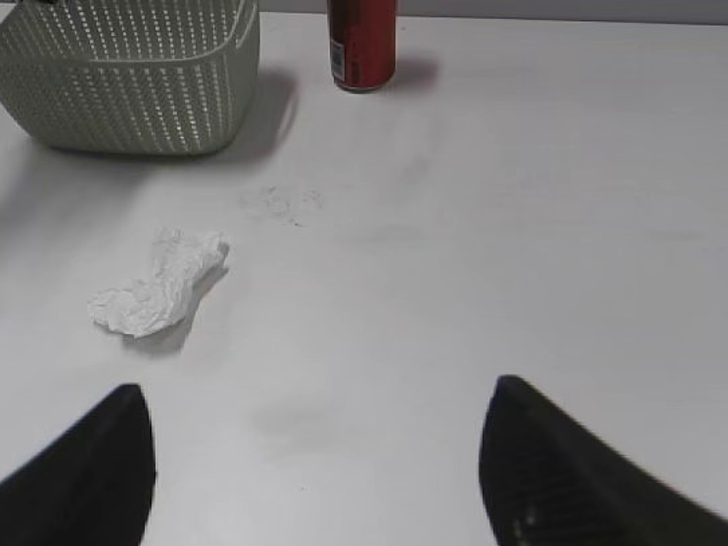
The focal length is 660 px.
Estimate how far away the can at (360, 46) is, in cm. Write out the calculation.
Real span ≈ 5.3 cm
Edges: (330, 46), (394, 46)
Span in pixels = 394 − 330 = 64 px
Depth = focal length × real span ÷ span in pixels = 660 × 5.3 ÷ 64 = 54.7 cm
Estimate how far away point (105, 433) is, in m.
0.097
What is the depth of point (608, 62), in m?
0.558
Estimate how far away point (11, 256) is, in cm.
45.5
